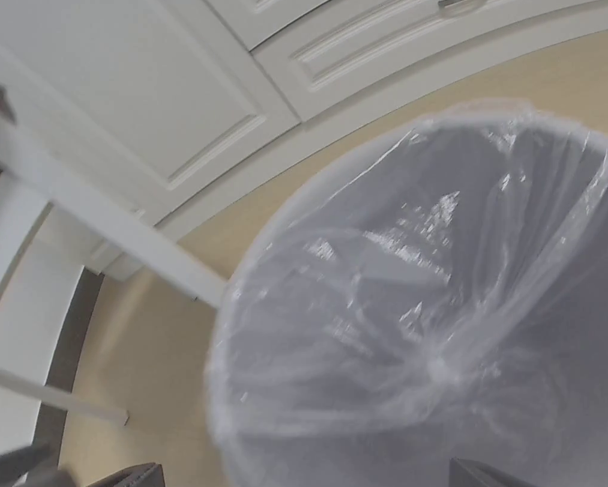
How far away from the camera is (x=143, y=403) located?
555 millimetres

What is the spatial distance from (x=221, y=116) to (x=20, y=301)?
90.2 centimetres

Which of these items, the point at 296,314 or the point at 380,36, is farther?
the point at 380,36

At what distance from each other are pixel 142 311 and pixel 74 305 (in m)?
0.45

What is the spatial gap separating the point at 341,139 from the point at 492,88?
0.33m

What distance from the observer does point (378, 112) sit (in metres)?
0.67

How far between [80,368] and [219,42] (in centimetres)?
101.9

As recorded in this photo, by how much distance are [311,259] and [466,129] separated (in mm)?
113

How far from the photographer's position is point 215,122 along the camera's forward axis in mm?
644

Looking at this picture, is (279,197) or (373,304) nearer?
(373,304)

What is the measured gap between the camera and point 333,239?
7.50 inches

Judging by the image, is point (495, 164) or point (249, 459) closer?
point (249, 459)

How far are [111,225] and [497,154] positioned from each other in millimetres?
244

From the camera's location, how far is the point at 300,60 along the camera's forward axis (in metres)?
0.57

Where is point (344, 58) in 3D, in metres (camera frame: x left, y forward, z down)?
(-0.076, 0.575, -0.360)

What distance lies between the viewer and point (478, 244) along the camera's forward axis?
0.537 feet

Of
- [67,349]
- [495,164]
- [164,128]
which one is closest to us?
[495,164]

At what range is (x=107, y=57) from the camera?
50.8cm

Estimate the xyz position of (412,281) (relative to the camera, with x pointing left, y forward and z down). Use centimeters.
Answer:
(-6.6, 18.2, 2.2)

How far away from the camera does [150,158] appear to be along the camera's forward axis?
2.232 feet

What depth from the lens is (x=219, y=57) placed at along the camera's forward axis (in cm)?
55.0

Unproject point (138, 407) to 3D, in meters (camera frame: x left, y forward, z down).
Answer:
(0.364, 0.557, 0.339)

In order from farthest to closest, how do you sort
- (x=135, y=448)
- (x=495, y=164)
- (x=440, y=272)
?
(x=135, y=448)
(x=440, y=272)
(x=495, y=164)
